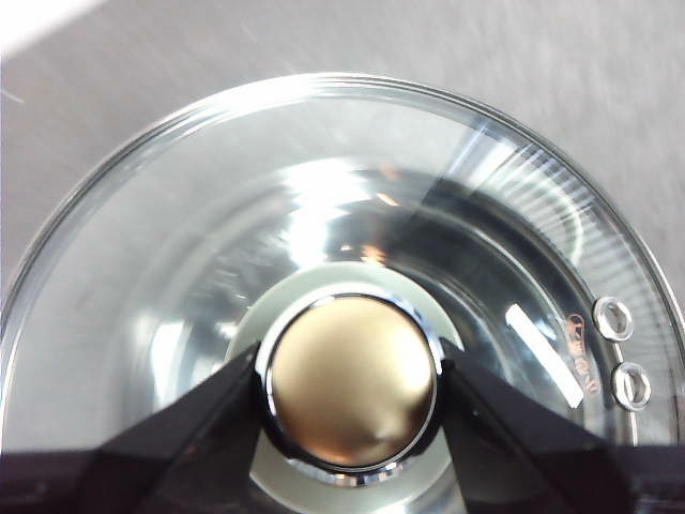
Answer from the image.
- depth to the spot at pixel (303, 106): 190 mm
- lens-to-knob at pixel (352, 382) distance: 105 mm
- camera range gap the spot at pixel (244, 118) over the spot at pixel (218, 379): 85 mm
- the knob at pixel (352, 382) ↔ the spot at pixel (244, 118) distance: 126 mm
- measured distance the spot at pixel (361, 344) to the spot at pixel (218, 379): 32 mm
